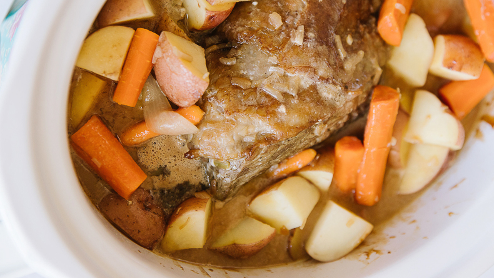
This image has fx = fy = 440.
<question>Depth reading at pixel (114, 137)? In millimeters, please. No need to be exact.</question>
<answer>238 millimeters</answer>
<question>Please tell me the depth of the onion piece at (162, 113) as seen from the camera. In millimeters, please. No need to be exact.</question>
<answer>237 millimeters</answer>
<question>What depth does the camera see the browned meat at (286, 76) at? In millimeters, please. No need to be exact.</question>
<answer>246 millimeters</answer>
